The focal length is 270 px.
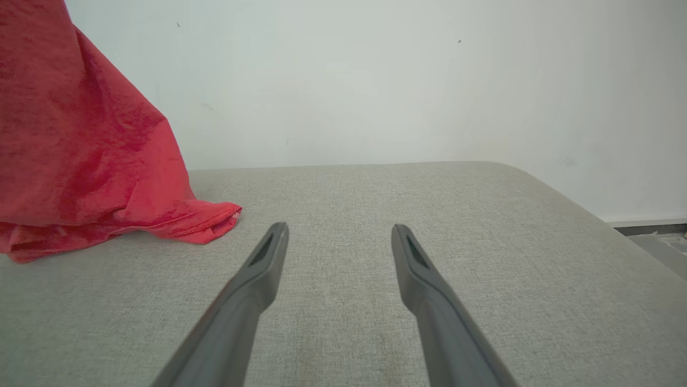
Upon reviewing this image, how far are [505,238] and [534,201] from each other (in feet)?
0.391

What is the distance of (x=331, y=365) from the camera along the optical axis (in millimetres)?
167

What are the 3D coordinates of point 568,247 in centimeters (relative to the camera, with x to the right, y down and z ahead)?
(23.0, 5.5, 26.1)

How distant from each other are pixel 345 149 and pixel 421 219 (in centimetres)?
37.1

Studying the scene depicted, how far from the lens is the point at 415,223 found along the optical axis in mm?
286

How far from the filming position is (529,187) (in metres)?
0.379

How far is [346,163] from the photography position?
64.5 cm

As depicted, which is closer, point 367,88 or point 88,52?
point 88,52

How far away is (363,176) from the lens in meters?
0.406

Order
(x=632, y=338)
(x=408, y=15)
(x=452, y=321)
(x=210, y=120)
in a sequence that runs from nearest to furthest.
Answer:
(x=452, y=321), (x=632, y=338), (x=408, y=15), (x=210, y=120)

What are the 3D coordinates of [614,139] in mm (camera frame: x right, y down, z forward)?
(706, -138, 651)

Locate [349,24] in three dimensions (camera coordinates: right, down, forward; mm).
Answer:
(15, -327, 511)

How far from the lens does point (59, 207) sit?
225 mm

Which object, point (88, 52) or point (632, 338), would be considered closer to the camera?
point (632, 338)

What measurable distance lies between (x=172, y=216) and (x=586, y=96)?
2.791 ft

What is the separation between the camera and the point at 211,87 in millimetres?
555

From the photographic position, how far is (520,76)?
0.570 meters

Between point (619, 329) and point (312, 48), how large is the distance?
0.584 m

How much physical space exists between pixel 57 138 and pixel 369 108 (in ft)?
1.649

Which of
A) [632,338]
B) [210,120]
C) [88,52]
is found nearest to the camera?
[632,338]

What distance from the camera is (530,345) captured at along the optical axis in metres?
0.176

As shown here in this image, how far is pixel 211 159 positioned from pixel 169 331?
1.685ft

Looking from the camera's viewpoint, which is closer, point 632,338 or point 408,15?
point 632,338
